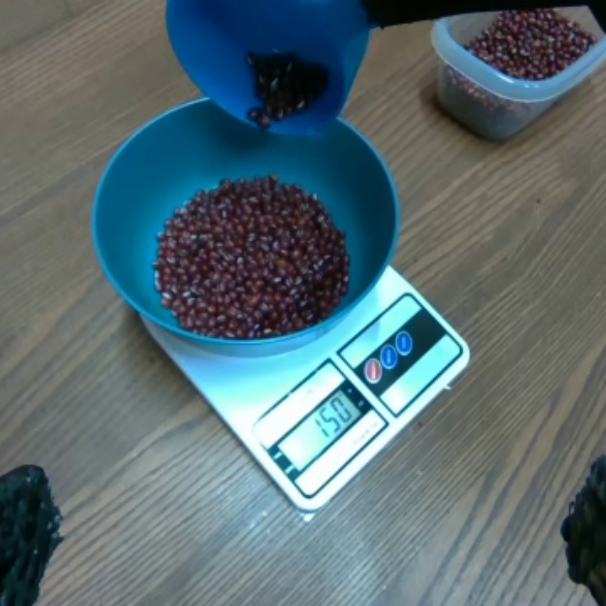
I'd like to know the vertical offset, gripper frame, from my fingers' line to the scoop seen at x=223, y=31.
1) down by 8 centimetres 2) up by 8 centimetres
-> 2) up by 8 centimetres
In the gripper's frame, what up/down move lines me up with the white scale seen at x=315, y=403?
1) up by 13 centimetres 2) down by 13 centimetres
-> 2) down by 13 centimetres
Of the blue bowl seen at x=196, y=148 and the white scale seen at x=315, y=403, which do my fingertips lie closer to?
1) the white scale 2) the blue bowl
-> 1) the white scale
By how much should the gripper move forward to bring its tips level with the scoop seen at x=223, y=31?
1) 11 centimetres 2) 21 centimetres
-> 2) 21 centimetres
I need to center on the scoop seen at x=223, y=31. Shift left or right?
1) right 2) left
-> 2) left
